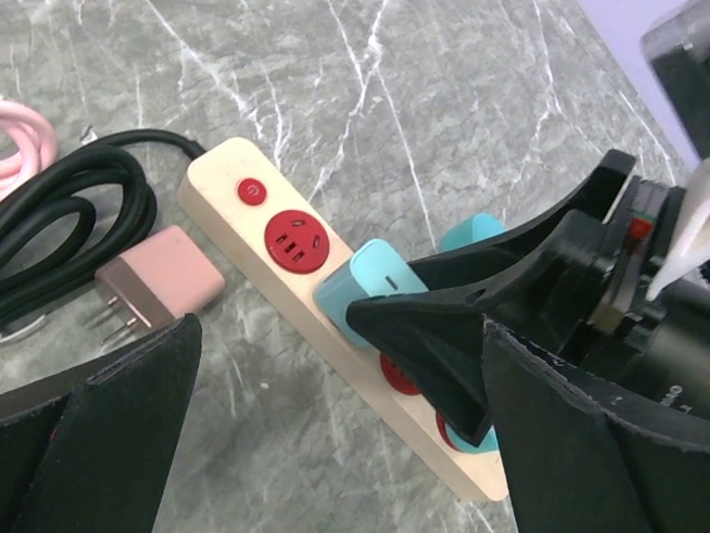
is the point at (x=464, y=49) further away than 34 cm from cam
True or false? True
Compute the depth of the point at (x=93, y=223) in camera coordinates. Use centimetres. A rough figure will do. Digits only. 23
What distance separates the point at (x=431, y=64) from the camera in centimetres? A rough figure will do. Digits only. 42
